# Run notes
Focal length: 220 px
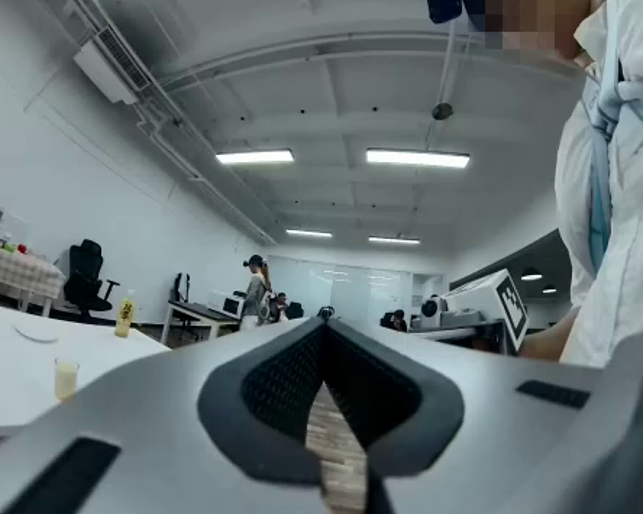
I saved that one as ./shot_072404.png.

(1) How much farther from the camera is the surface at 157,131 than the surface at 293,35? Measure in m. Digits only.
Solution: 0.80
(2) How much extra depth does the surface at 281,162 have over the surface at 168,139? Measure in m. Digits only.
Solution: 1.32
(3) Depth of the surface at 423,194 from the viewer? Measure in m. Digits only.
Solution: 4.41
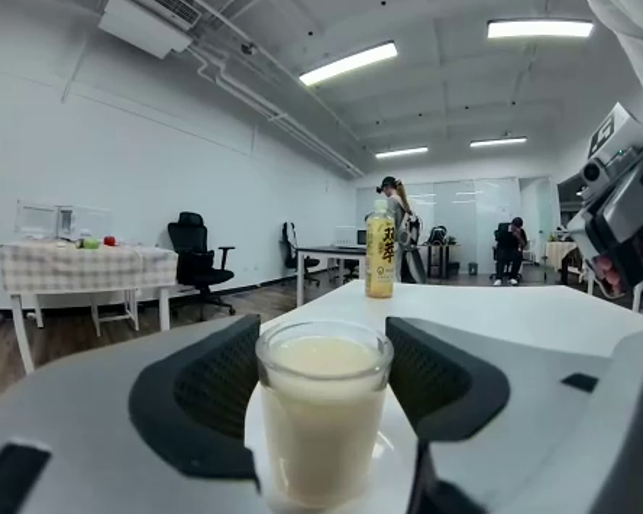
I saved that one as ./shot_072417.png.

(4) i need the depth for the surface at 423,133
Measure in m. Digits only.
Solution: 4.79
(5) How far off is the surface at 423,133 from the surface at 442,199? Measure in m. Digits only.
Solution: 1.80
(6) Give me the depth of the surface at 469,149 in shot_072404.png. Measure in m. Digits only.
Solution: 2.81
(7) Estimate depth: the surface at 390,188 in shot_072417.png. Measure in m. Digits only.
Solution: 2.10
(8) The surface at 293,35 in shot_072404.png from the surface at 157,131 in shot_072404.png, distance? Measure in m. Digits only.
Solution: 2.23
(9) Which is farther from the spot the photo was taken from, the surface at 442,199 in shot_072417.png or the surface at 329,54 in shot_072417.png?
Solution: surface at 442,199 in shot_072417.png
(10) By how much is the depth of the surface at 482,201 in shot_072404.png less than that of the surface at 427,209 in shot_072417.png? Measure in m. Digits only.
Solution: 1.17
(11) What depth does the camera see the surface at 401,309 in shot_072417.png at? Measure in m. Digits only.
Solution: 0.41
